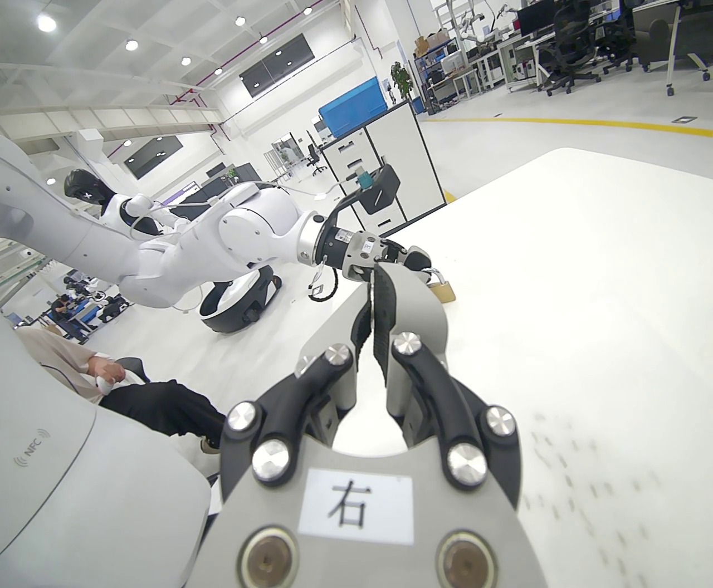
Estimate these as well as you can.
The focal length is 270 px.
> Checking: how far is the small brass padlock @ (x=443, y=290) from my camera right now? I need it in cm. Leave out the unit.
37
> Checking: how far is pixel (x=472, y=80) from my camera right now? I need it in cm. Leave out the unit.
540
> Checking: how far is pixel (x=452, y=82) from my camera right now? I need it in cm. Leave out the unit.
549
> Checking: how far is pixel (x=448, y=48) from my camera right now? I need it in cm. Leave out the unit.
511
